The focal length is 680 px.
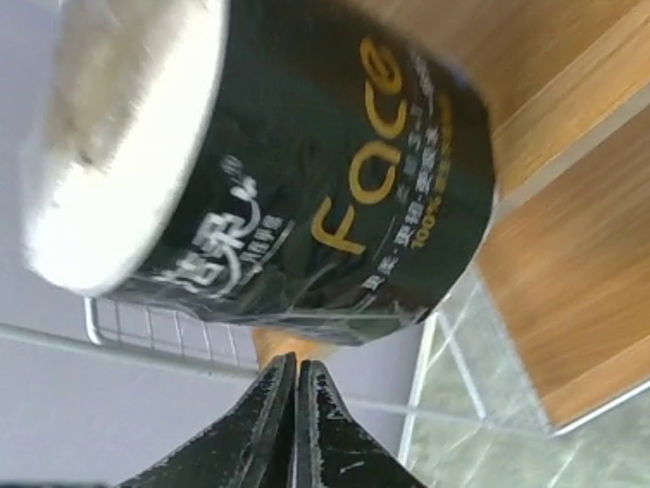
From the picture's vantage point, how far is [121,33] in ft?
0.548

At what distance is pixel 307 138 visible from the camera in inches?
6.09

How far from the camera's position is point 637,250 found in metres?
0.410

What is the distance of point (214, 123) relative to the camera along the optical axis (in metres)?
0.141

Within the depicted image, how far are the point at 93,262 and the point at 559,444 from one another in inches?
14.02

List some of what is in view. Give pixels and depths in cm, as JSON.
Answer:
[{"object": "black-wrapped roll", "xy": [276, 166], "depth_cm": 15.2}]

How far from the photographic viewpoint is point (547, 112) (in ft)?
0.645

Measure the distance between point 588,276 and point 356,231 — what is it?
0.991ft

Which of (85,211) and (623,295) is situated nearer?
(85,211)

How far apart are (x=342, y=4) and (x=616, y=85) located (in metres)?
0.076

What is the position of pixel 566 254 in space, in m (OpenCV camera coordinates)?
(0.158, 0.007, 0.443)

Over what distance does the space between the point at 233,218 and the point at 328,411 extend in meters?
0.061

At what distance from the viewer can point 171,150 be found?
14.4 cm

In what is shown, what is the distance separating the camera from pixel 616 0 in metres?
0.190

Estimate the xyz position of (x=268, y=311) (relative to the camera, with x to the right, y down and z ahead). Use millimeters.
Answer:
(-15, 18, 179)

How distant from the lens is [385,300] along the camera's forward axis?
193mm

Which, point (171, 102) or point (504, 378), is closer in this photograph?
point (171, 102)

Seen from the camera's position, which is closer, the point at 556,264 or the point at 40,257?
the point at 40,257
